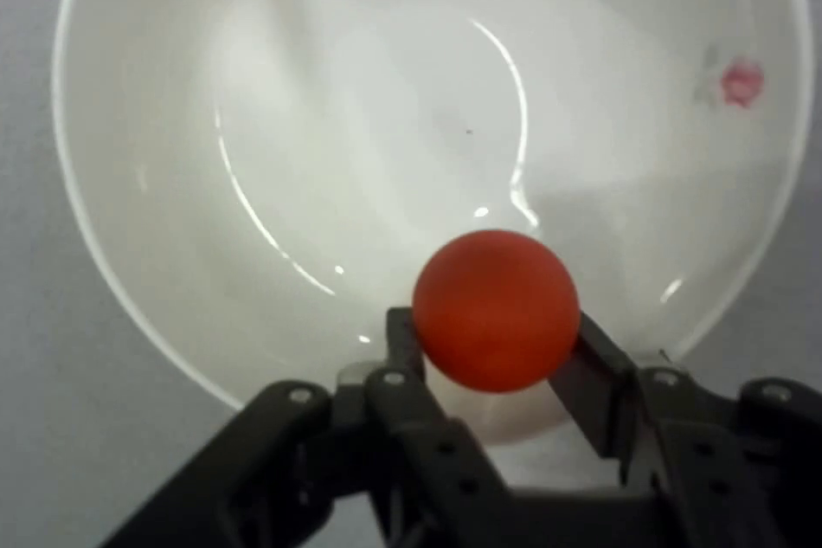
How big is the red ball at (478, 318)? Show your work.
Physical span ~ 3.8 cm
Edges: (421, 346), (569, 276)
Apparent span = sqrt((569 - 421)**2 + (346 - 276)**2) = 164 px
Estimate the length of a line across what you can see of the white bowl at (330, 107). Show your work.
Physical span ~ 17.8 cm
Edges: (66, 179), (794, 179)
Apparent span = 794 - 66 = 728 px
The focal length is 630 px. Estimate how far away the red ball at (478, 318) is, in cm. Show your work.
Depth = focal length * physical span / apparent span = 630 * 3.8 / 164 = 14.6 cm
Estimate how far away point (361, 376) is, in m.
0.135
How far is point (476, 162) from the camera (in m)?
0.215
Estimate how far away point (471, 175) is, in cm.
21.6
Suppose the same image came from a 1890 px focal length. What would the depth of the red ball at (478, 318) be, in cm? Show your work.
Depth = focal length * physical span / apparent span = 1890 * 3.8 / 164 = 43.8 cm
